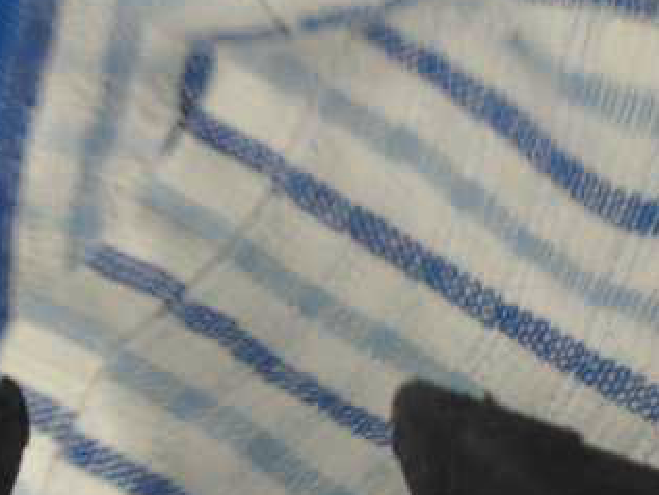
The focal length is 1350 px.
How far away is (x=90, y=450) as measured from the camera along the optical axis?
0.202 metres

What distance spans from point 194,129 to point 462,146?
0.042 metres

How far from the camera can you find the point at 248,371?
208 millimetres

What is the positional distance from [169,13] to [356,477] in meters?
0.078

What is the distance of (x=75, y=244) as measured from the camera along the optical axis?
21.3 cm

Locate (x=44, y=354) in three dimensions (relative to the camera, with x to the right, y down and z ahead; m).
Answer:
(-0.044, 0.016, 0.206)

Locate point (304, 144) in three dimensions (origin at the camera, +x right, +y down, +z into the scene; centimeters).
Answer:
(-0.4, -1.6, 21.2)

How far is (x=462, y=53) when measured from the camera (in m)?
0.208

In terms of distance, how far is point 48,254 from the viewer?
213 mm

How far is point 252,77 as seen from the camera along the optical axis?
215 millimetres

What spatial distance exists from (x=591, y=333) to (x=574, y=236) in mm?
15

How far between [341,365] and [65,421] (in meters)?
0.043

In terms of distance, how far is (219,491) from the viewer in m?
0.204

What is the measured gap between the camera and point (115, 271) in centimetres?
21.1

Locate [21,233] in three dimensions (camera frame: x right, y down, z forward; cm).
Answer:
(-4.9, -0.2, 21.3)

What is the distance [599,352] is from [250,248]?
55mm

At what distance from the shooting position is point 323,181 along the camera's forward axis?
211mm

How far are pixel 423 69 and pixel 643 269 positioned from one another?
4.4cm
